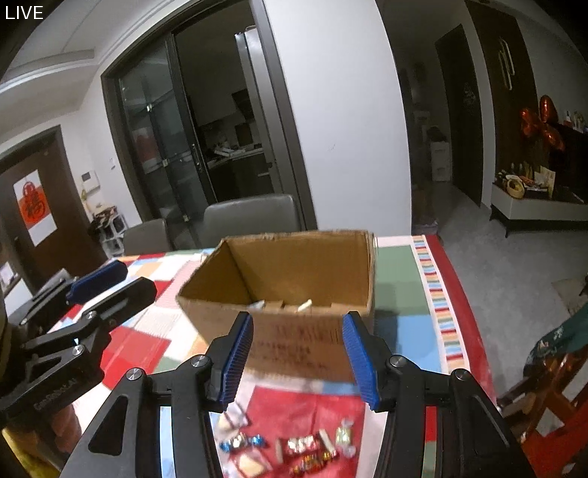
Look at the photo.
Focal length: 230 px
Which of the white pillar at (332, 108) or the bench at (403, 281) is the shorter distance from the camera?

The bench

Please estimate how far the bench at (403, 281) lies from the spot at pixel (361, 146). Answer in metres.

Around 0.959 meters

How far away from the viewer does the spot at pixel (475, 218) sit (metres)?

Around 1.808 meters

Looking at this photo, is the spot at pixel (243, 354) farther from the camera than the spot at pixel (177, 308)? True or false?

False

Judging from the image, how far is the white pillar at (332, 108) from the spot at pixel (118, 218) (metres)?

Around 2.120 meters

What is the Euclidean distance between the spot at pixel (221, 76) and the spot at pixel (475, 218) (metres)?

Around 3.883 meters

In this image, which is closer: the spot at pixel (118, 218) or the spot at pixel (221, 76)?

The spot at pixel (118, 218)

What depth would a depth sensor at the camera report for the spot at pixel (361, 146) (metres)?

Around 1.150 meters

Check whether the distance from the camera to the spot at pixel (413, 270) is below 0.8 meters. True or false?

True

